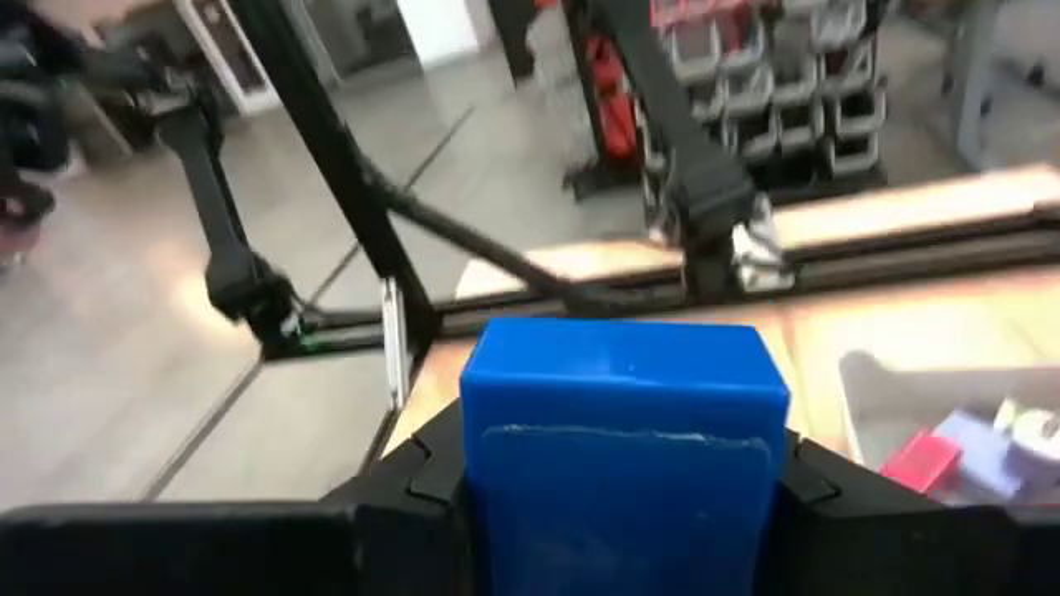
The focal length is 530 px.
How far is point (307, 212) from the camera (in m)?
3.776
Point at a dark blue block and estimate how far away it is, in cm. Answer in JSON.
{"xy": [623, 413], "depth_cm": 5.9}
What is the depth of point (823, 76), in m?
1.873
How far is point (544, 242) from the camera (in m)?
2.505
